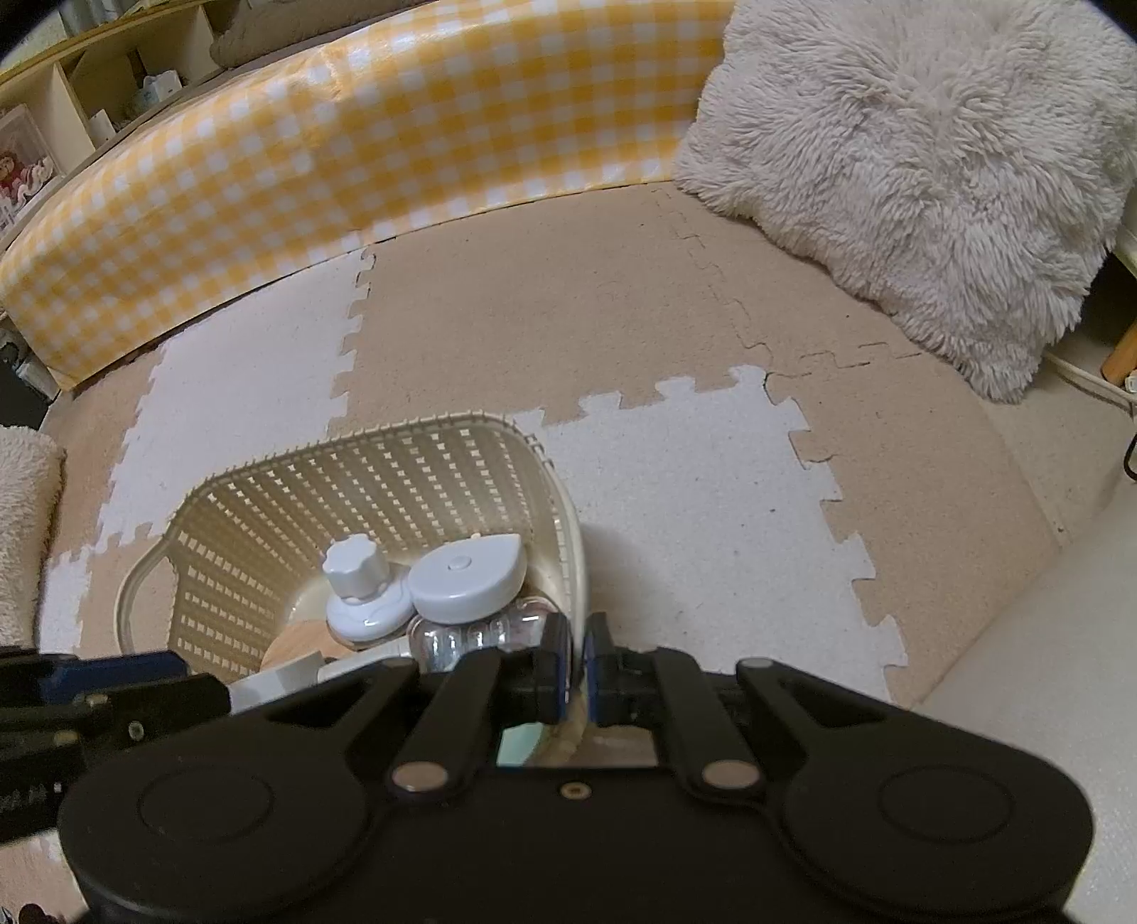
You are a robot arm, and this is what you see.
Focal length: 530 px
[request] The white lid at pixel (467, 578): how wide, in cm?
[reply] 5.3 cm
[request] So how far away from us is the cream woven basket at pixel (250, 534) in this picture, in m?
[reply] 0.236 m
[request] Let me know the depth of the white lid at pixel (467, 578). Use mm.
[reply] 225 mm
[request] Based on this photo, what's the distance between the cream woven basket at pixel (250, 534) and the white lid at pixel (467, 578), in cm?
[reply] 12.4 cm
